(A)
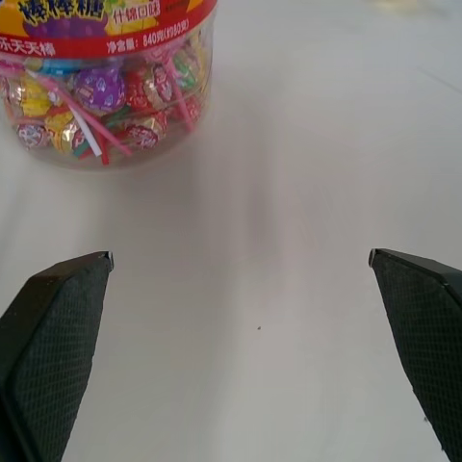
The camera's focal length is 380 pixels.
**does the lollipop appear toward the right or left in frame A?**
left

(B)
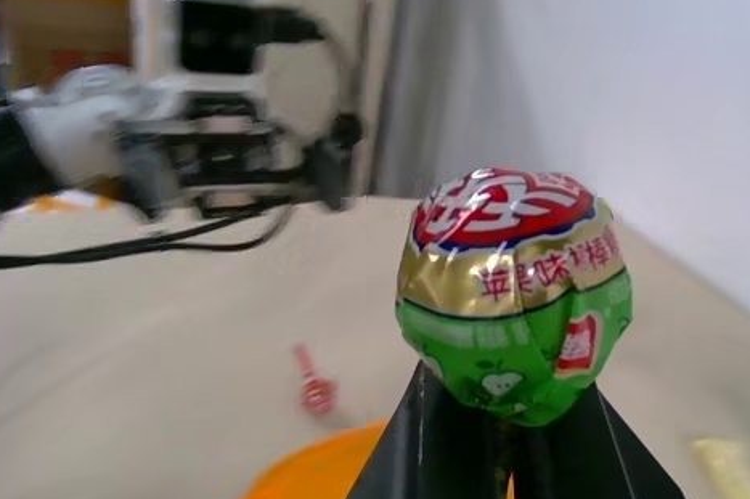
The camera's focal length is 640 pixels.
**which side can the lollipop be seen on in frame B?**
right

